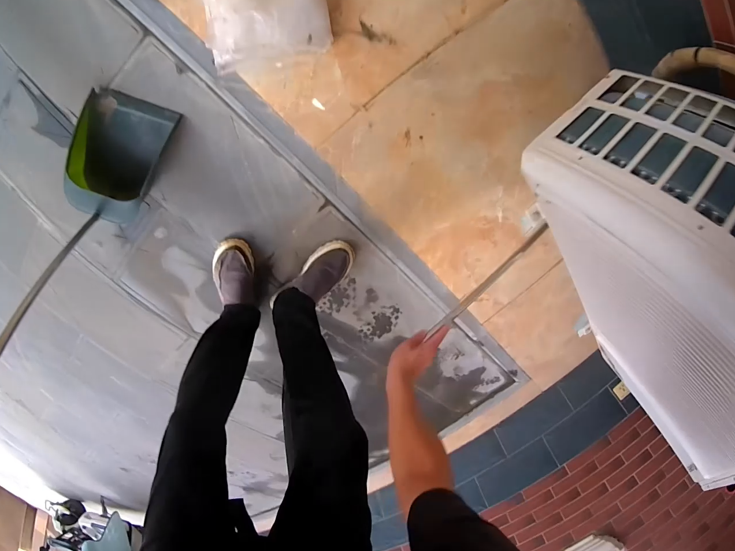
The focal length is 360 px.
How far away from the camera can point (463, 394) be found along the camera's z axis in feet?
4.64

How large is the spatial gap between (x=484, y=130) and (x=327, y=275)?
52.6 centimetres

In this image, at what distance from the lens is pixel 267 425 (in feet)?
4.28

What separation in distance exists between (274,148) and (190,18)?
1.146 ft

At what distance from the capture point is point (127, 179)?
2.116 ft

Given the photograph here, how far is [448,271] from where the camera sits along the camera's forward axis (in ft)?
3.23

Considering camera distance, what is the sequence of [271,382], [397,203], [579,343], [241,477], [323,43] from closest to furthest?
1. [323,43]
2. [397,203]
3. [271,382]
4. [579,343]
5. [241,477]

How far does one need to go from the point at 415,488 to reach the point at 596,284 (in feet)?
1.62

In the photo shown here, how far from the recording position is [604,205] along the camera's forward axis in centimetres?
41.1

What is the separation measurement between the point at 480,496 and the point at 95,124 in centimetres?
207.5

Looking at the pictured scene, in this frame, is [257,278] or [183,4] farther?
[257,278]

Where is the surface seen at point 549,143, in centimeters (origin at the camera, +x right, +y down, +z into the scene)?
(30.6, -21.7, 50.8)

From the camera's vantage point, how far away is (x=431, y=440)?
514mm

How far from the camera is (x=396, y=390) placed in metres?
0.62

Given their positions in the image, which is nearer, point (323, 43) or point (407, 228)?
point (323, 43)

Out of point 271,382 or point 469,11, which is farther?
point 271,382

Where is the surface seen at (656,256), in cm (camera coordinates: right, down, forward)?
(35.2, -1.7, 32.5)

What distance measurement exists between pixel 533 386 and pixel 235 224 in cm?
146.2

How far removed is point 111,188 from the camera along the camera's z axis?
64.2cm

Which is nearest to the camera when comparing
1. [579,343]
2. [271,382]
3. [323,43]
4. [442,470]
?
[442,470]

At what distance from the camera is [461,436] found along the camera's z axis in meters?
1.62

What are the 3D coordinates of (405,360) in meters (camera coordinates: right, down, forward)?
(0.072, 0.161, 0.658)

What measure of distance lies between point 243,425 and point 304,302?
83.1cm
